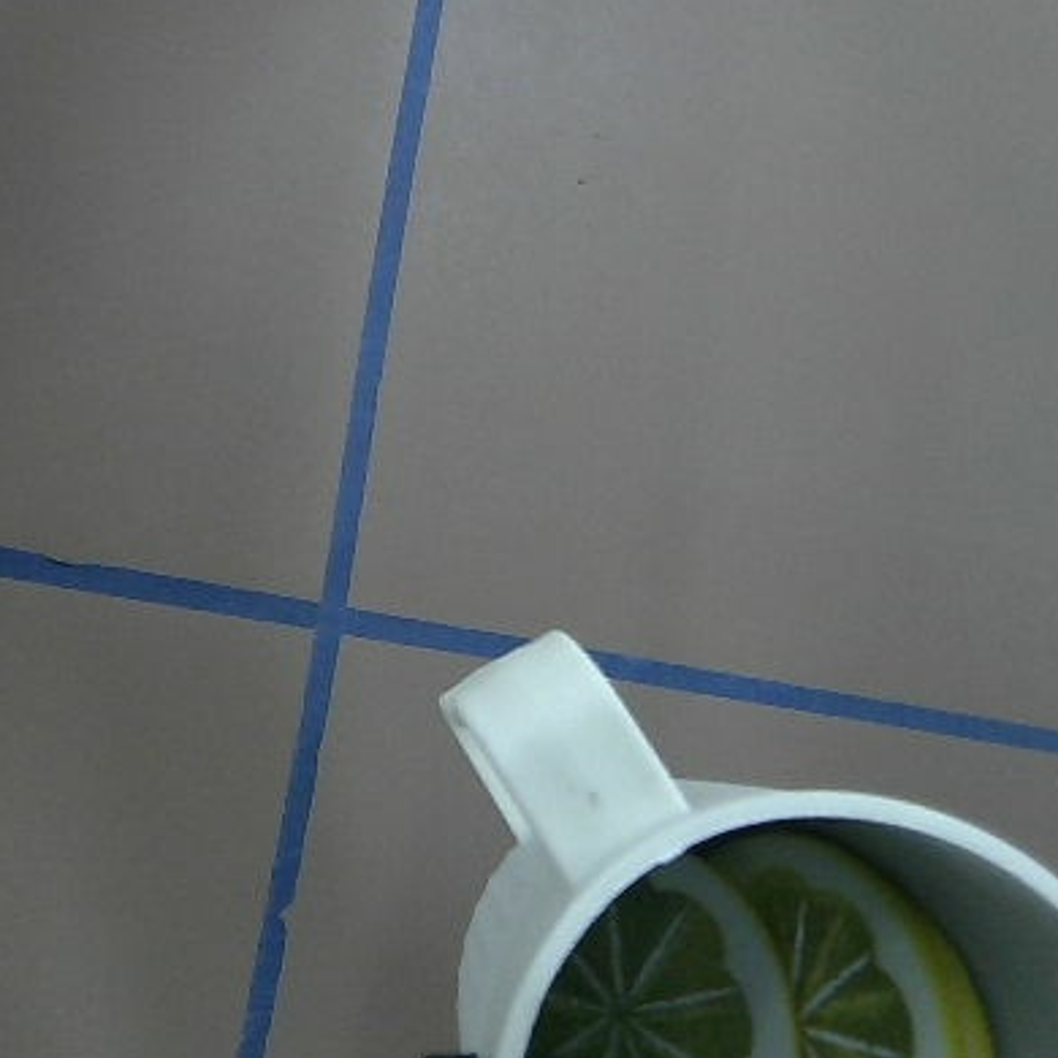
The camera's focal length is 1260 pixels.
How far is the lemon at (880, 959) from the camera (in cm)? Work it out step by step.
Actual size ≈ 2.9 cm
Opposite edges: (793, 994), (941, 935)
Apparent size = sqrt((941 - 793)^2 + (994 - 935)^2) = 159 px
Depth = focal length * actual size / apparent size = 1260 * 2.9 / 159 = 23.0 cm
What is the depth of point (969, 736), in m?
0.541
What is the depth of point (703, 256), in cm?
51.7
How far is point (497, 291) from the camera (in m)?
0.485
